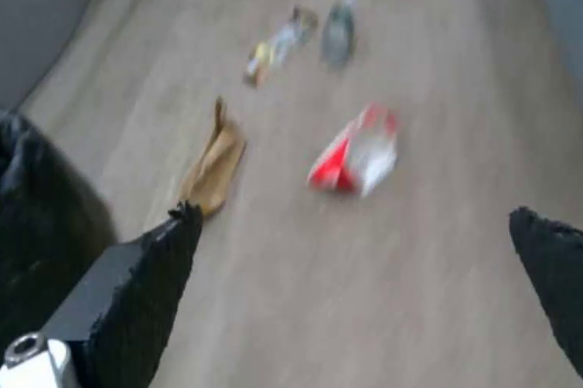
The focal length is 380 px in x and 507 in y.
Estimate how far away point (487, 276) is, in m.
0.497
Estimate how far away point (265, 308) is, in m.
0.531
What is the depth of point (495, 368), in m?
0.438
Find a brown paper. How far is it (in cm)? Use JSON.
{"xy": [206, 186], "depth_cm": 63.9}
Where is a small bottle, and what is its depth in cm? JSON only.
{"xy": [337, 45], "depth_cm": 77.0}
